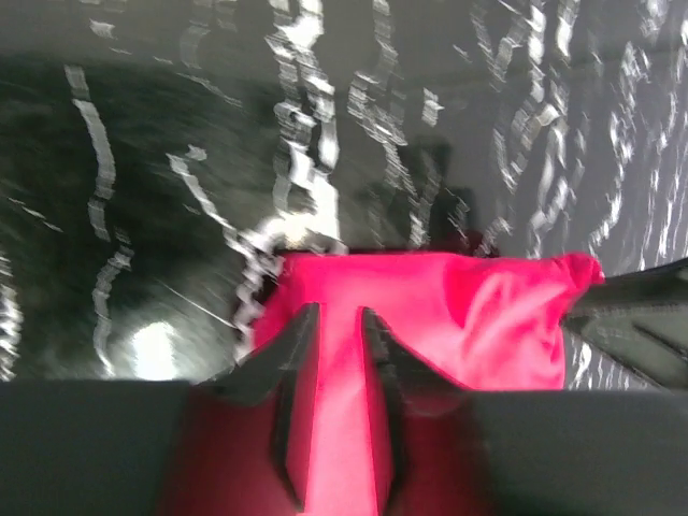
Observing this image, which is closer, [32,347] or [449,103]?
[32,347]

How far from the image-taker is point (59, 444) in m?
0.03

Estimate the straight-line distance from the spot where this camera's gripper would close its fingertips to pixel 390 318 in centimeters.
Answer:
5.1

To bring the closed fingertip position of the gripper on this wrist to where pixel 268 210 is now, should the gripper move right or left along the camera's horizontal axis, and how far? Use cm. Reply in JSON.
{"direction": "left", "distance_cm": 3.1}

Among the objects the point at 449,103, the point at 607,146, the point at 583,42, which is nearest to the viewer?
the point at 449,103

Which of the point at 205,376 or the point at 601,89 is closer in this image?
the point at 205,376

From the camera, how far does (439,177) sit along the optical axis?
235 millimetres

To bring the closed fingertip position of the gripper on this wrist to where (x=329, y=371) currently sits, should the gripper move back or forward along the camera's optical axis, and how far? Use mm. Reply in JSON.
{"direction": "forward", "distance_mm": 26}

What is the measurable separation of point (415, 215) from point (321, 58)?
9.4 centimetres

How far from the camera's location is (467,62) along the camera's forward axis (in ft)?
0.75

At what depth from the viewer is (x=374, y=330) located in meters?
0.12

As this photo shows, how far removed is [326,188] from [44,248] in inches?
4.34

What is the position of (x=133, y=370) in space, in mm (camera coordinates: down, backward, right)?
(41, -159, -81)

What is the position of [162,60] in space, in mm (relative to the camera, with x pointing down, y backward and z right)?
(-69, -142, -63)

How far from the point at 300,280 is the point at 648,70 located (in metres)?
0.38

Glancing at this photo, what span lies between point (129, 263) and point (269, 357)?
0.09 metres

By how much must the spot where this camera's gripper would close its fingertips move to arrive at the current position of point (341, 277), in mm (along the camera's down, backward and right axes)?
(-12, -34, 0)

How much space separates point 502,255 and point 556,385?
0.313 ft

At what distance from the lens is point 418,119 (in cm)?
21.7

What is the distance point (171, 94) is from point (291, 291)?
0.09 meters

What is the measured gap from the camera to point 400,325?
0.646 feet

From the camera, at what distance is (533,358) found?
0.26 meters

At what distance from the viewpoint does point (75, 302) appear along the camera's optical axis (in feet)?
0.47

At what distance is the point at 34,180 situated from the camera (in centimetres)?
12.9

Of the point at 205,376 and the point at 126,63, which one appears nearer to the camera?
the point at 126,63

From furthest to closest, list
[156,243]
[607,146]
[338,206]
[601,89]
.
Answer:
[607,146], [601,89], [338,206], [156,243]

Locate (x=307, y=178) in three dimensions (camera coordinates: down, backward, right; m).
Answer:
(-0.037, -0.186, -0.017)
